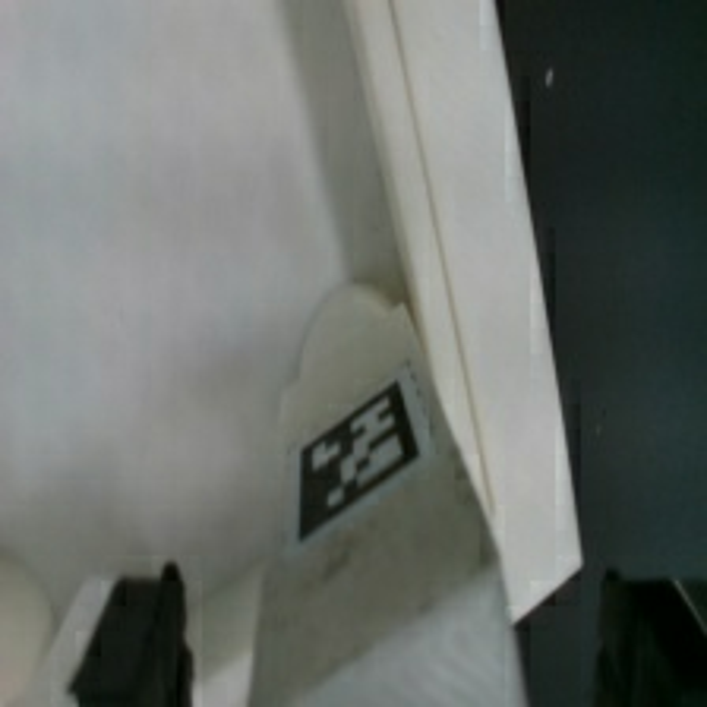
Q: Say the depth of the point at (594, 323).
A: 15.7 centimetres
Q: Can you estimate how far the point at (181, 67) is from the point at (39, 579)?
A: 9.5 centimetres
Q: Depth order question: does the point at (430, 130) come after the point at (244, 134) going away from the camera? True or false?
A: false
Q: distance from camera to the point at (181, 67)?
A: 12.8 centimetres
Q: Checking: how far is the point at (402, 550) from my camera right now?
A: 6.6 centimetres
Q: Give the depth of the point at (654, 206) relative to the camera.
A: 15.3 centimetres
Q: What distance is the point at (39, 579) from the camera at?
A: 14.8 centimetres
